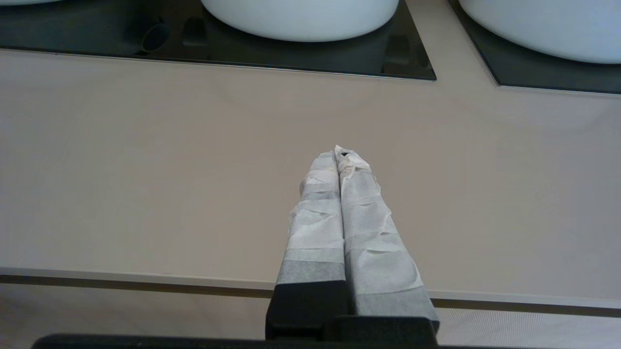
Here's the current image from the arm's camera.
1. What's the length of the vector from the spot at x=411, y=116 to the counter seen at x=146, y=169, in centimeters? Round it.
I get 28 centimeters.
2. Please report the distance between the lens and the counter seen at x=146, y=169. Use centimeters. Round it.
Roughly 29 centimeters from the viewpoint.
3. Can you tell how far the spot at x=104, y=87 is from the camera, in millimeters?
353 millimeters, roughly.
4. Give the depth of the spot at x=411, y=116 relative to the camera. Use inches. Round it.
The depth is 14 inches.
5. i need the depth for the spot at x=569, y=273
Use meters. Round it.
Estimated at 0.24 meters.
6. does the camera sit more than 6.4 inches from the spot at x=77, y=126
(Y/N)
Y
